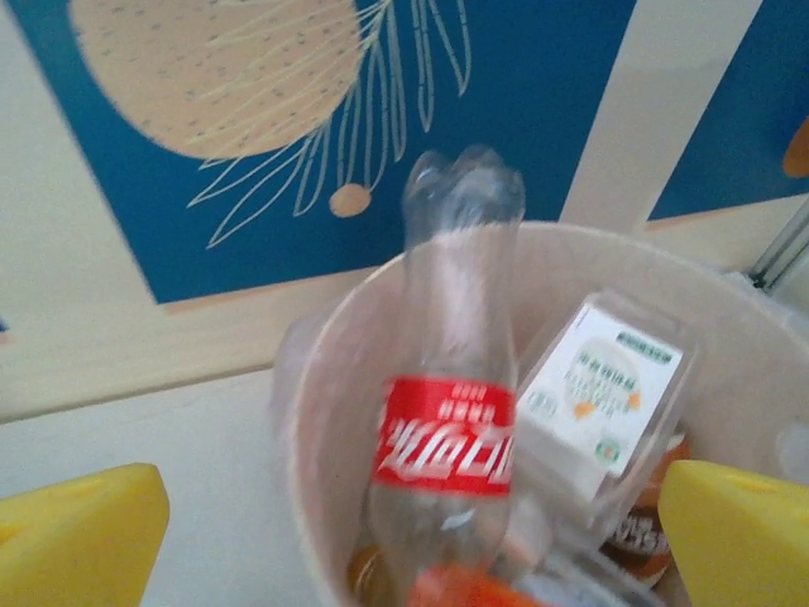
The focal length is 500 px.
Versus the white label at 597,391, is the tall round cream-white bin at 748,395 further right or further left in the image?
Right
If the camera-carrying gripper advances 30 centimeters, do the fingertips stop short of the point even with the tall round cream-white bin at 748,395?
Nope
